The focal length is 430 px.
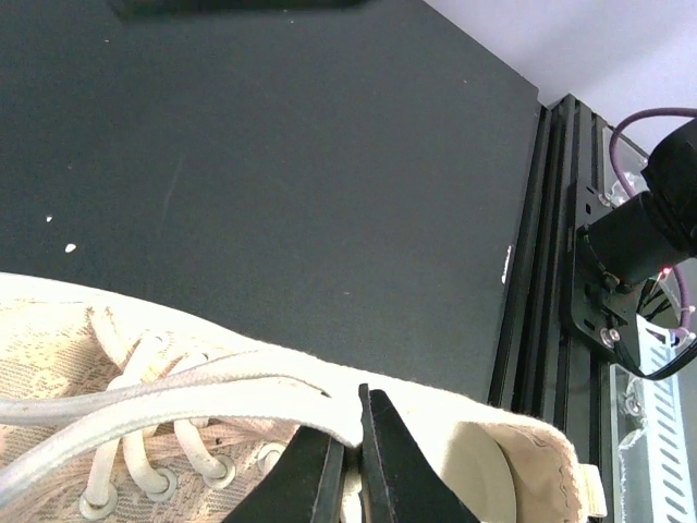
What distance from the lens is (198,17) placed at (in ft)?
1.02

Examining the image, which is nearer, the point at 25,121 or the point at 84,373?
the point at 84,373

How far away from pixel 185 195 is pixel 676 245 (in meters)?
0.34

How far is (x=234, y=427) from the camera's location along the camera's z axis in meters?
0.12

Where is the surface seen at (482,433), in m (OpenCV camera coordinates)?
(0.055, 0.069, 0.175)

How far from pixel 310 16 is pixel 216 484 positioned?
38.9 centimetres

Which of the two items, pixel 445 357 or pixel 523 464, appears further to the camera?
pixel 445 357

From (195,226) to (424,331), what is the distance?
0.14 metres

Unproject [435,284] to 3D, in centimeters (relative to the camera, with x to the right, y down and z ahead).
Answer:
(5.6, 1.3, 28.2)

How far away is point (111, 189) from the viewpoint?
0.697 feet

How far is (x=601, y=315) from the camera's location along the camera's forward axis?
326mm

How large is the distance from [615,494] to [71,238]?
32.9 cm

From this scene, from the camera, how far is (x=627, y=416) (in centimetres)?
29.2

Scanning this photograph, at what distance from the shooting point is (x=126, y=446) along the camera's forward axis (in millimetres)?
116

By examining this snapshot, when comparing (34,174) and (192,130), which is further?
(192,130)

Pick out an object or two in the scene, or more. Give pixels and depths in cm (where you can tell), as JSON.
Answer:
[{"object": "flat cream-white lace", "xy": [163, 398]}, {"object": "small pale pink-beige low-top sneaker", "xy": [65, 338], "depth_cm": 13.2}]

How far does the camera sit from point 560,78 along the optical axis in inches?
22.44

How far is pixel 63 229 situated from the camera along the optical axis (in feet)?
0.63
